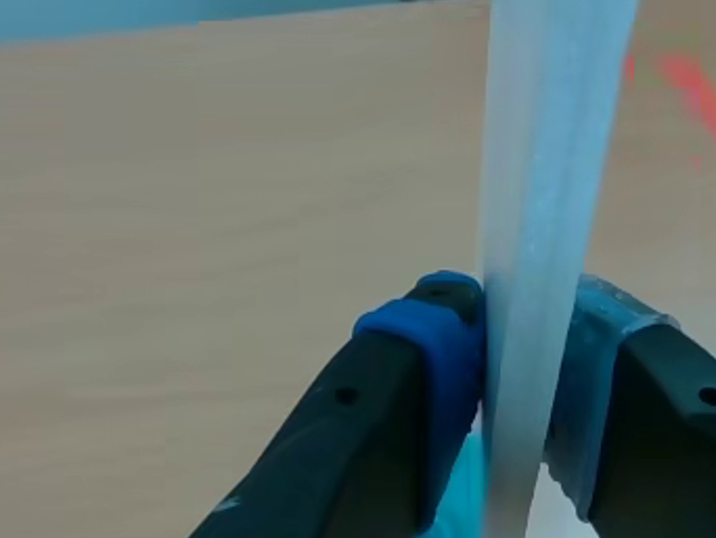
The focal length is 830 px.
How far back from the card @ (568, 68) is pixel (235, 97) along the optical axis? Tell me briefly. Pixel (235, 97) sits 34.2 centimeters further back.
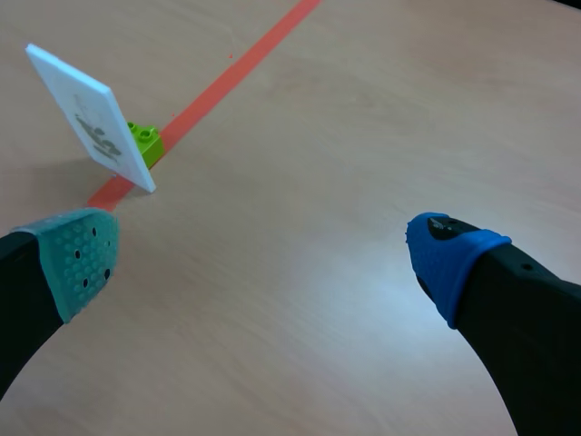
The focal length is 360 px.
How far back from pixel (470, 328) is pixel (522, 155) along the optical axis? Tell me briefly. Pixel (522, 155) sits 21.7 centimeters further back.
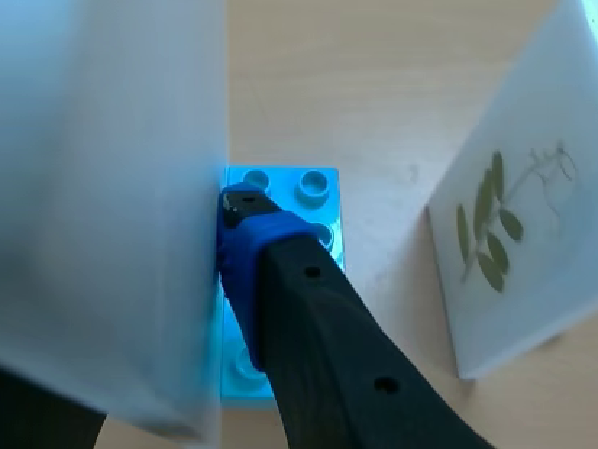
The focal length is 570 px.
How far back from pixel (416, 242) is pixel (448, 39) along the optical axis? Tell me briefly. Pixel (448, 39) sits 4.2 centimeters further back.
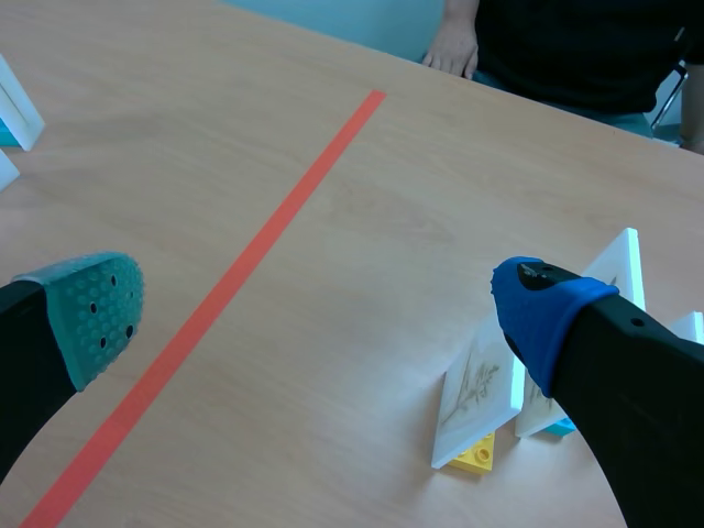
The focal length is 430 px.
How far back from pixel (103, 482) is pixel (593, 233) along the optical axis? Tell me briefly. Pixel (593, 233) sits 16.7 centimeters further back.
